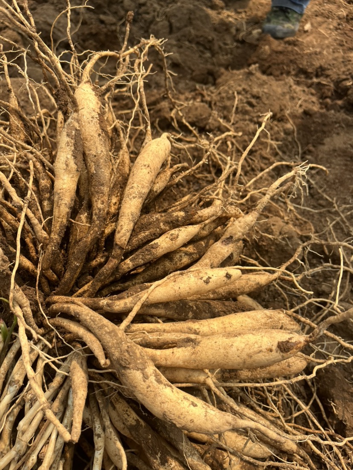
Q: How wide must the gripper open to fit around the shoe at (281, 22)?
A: roughly 11.4 centimeters
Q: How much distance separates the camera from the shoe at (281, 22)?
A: Approximately 168.9 centimeters.
